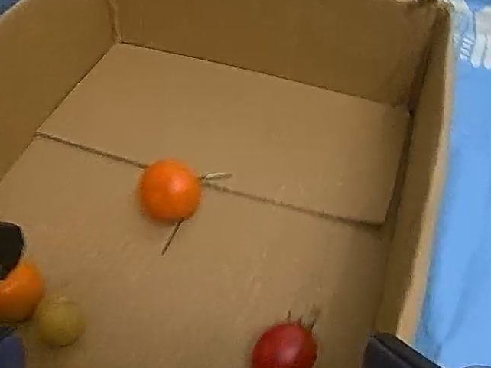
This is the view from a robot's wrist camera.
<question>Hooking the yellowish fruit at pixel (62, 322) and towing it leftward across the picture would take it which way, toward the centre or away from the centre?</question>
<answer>Away from the centre</answer>
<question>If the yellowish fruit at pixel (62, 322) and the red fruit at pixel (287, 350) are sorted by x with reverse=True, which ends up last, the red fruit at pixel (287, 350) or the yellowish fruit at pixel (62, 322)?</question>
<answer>The yellowish fruit</answer>
